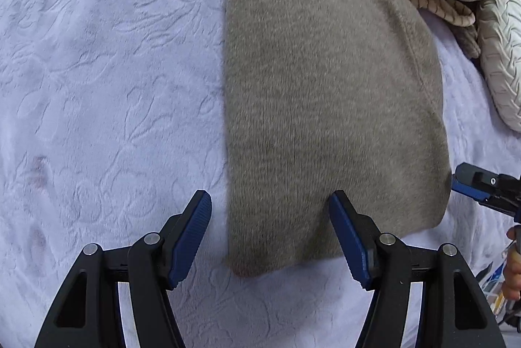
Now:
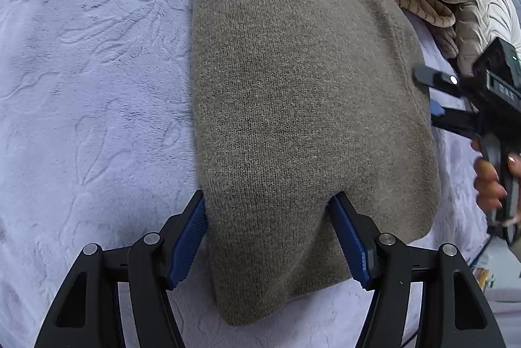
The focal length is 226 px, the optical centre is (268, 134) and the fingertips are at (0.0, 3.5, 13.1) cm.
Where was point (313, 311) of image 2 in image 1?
[320, 283]
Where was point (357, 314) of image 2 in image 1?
[363, 297]
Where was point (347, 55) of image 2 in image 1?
[352, 42]
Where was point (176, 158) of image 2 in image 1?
[209, 122]
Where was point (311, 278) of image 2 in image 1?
[319, 247]
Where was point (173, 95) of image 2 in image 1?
[210, 75]
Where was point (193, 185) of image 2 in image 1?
[222, 147]
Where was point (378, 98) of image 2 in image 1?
[386, 83]
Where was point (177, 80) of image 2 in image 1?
[213, 63]
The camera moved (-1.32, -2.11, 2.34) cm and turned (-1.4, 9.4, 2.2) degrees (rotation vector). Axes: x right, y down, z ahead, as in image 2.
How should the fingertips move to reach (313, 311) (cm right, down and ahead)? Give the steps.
In image 1: (320, 283)
Lens distortion: too large to triangulate
Depth by eye: about 12.2 cm
Right of the camera: about 3.2 cm
Down from the camera: about 12.7 cm
Offset = (right, down, depth) - fingertips = (3.2, 12.7, 12.2) - (0.0, 3.5, 13.1) = (3.2, 9.2, -0.9) cm
Between the fingers? no
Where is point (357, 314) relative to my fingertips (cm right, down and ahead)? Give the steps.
In image 1: (363, 297)
Lens distortion: too large to triangulate
Depth by eye: about 13.8 cm
Right of the camera: about 7.7 cm
Down from the camera: about 15.6 cm
Offset = (right, down, depth) - fingertips = (7.7, 15.6, 13.8) - (0.0, 3.5, 13.1) = (7.7, 12.1, 0.7) cm
Between the fingers? no
